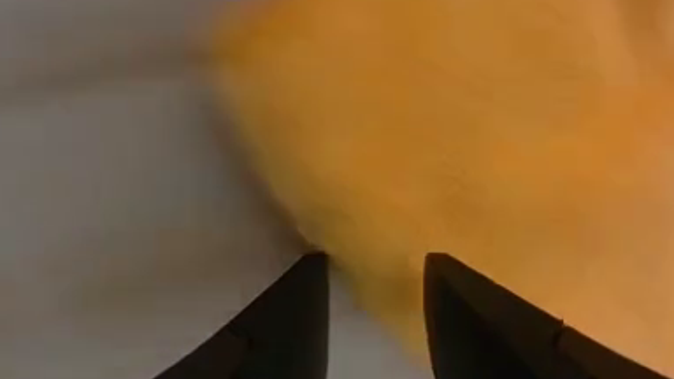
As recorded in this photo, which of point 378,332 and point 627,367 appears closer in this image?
point 627,367

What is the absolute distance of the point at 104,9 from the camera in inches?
3.35

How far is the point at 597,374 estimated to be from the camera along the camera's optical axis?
61mm

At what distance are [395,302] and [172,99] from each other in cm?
6.0

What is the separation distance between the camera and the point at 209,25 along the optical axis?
0.091 meters

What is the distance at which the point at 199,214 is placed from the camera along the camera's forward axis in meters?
0.099

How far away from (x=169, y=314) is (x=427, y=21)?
70 mm

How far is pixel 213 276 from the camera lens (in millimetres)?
103

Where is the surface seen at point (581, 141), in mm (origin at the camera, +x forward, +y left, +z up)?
(122, -52, 10)

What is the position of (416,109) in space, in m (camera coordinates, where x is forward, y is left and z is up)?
(0.104, -0.015, 0.015)

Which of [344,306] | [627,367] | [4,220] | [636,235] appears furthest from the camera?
[636,235]

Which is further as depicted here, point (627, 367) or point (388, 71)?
point (388, 71)

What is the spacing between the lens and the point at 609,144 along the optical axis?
125 millimetres

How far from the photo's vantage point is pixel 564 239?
0.129 metres

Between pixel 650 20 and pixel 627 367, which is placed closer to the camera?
pixel 627 367

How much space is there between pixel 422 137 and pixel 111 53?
5.6 centimetres

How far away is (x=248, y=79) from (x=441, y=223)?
1.89 inches

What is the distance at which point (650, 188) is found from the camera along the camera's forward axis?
0.442 feet

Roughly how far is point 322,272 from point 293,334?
2.2cm

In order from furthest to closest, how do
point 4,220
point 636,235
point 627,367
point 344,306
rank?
point 636,235 > point 344,306 > point 4,220 > point 627,367

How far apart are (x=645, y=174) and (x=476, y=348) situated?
0.081m

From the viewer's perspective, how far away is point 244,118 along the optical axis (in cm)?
9.6

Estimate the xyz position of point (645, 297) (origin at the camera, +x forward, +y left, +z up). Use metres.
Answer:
(0.145, -0.078, -0.027)
